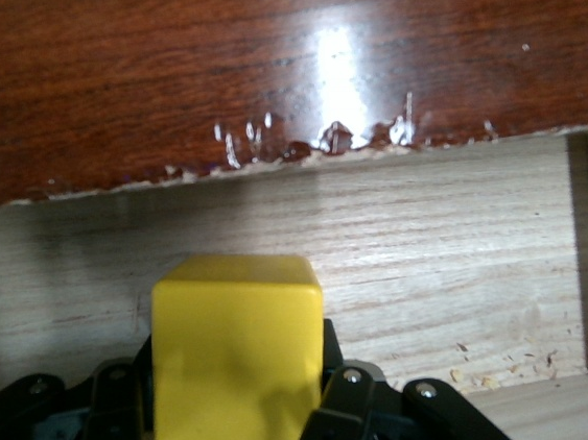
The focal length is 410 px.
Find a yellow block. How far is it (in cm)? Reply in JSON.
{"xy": [238, 319], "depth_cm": 11.5}
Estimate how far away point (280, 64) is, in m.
0.08
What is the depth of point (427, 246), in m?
0.17
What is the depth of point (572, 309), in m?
0.18
